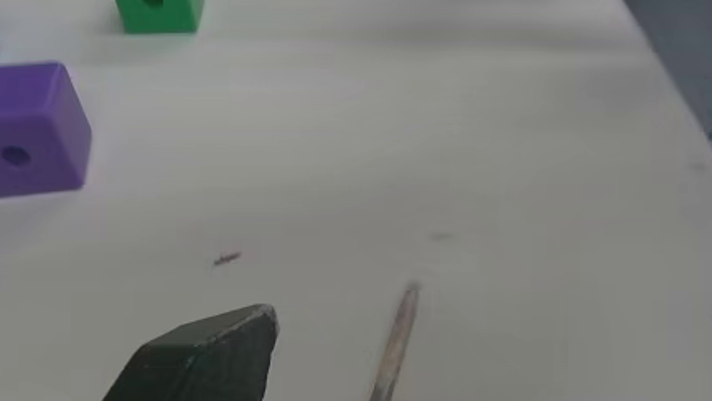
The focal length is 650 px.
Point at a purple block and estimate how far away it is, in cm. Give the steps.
Position in the image: (17, 127)
Opposite edges: (10, 66), (21, 193)
Apparent span = sqrt((21 - 10)^2 + (193 - 66)^2) = 127 px
Physical span: about 3.8 cm
Depth = focal length * physical span / apparent span = 650 * 3.8 / 127 = 19.4 cm
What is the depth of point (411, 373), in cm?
16.0
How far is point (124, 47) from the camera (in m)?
0.259
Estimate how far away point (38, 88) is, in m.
0.188
